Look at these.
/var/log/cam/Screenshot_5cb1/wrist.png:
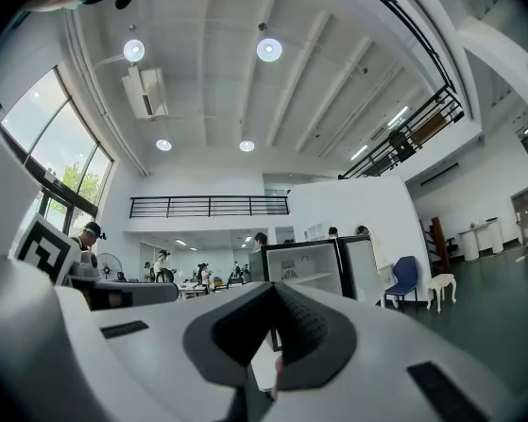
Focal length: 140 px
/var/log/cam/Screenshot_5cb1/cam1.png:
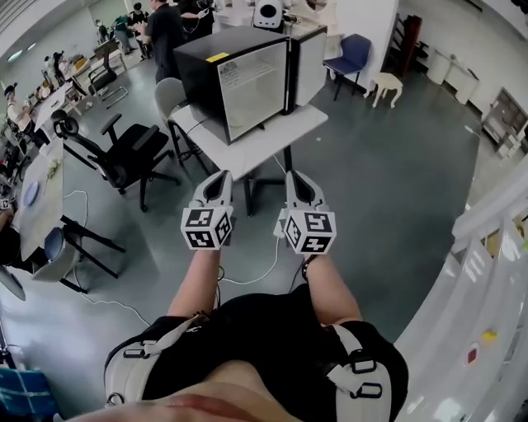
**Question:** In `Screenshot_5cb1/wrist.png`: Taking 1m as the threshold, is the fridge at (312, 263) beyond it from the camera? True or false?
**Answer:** false

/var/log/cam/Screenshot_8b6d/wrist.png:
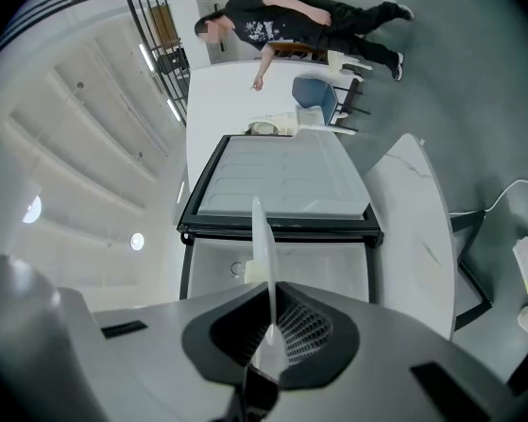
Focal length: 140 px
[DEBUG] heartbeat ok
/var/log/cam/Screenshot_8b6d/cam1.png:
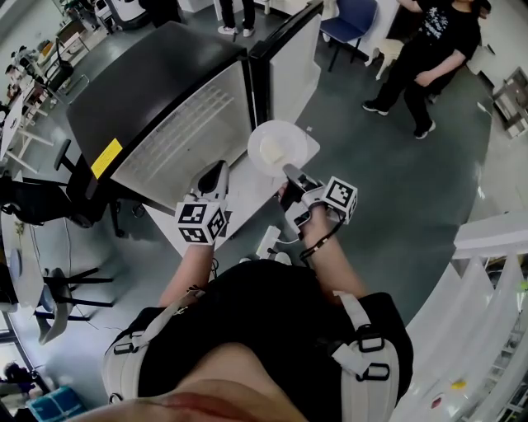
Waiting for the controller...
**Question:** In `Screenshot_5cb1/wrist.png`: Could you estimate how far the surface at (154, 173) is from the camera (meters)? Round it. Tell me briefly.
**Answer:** Depth: 4.7m.

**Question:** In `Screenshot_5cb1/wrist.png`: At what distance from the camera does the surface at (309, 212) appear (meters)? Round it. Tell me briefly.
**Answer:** Looks like 3.8m.

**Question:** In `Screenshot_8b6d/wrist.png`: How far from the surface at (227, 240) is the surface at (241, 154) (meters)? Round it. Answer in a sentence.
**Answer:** That's roughly 0.3m.

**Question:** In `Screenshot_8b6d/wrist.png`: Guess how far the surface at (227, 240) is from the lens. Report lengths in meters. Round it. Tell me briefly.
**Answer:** About 0.3m.

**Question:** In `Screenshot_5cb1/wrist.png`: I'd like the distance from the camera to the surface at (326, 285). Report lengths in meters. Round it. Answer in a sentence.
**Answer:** I'd say 0.7m.

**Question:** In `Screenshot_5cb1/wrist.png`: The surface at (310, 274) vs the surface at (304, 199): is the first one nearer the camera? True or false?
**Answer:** true

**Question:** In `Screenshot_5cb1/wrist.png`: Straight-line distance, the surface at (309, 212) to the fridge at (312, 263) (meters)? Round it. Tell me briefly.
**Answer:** Approximately 3.1m.

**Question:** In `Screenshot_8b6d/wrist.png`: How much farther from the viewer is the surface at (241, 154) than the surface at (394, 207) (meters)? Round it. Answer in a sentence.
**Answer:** My estimate is 0.2m.

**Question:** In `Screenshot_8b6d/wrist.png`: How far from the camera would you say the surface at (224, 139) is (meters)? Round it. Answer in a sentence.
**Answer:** It's roughly 0.5m from the lens.

